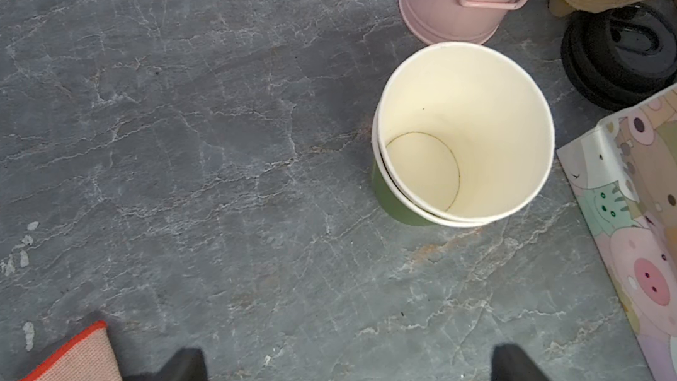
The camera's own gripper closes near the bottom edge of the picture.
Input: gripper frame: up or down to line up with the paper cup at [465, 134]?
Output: down
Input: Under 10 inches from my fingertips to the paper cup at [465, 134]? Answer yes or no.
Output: yes
